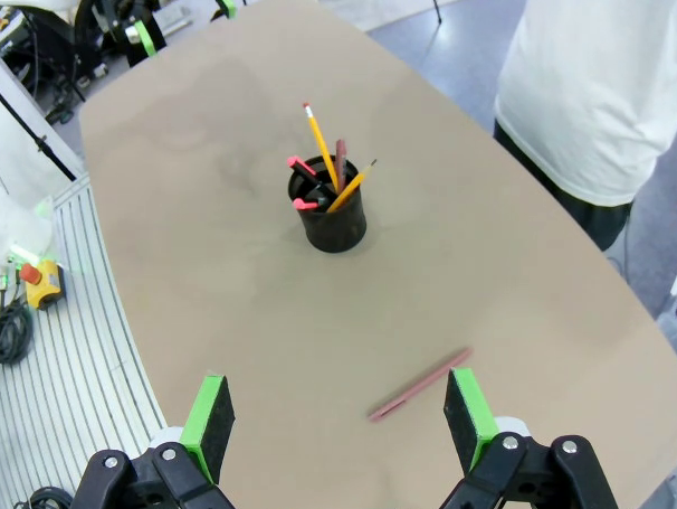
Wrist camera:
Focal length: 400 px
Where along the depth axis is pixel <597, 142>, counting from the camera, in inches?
Approximately 20.8 inches.
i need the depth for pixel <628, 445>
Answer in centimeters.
Approximately 35.9 centimeters.
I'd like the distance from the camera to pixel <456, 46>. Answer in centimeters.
Approximately 209.4 centimeters.
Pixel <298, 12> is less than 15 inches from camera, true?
No.
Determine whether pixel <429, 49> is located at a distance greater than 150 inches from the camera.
No.
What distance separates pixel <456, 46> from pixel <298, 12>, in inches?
Approximately 65.1 inches.
